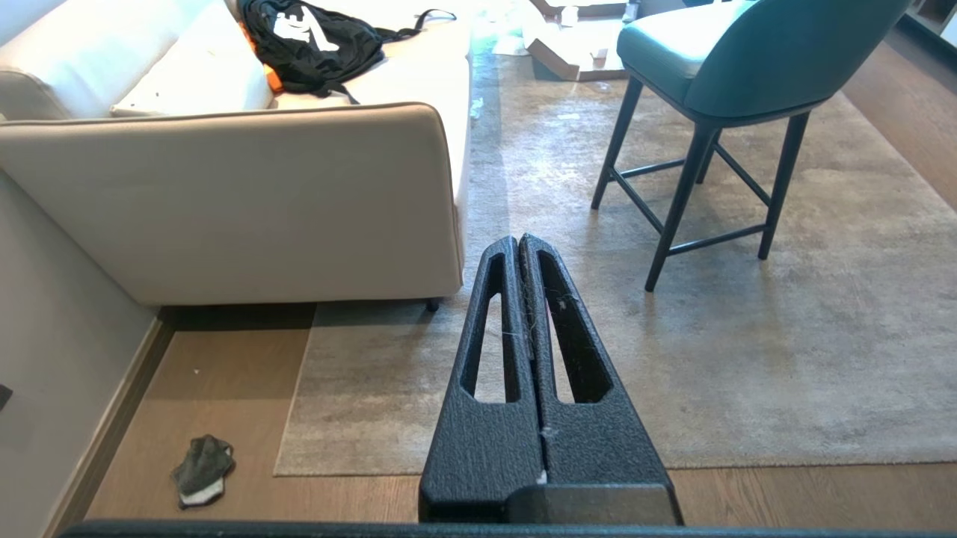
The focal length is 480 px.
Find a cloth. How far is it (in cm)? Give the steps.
Location: (201, 468)
Opposite edges: (180, 463), (225, 484)
Size in the image = √((225 − 180)² + (484 − 463)²) = 50 px
True size ≈ 11.3 cm
Distance = focal length × true size ÷ size in the image = 480 × 11.3 ÷ 50 = 108.5 cm
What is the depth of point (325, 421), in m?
1.171
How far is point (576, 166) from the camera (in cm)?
173.5
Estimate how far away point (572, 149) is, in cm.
179.9
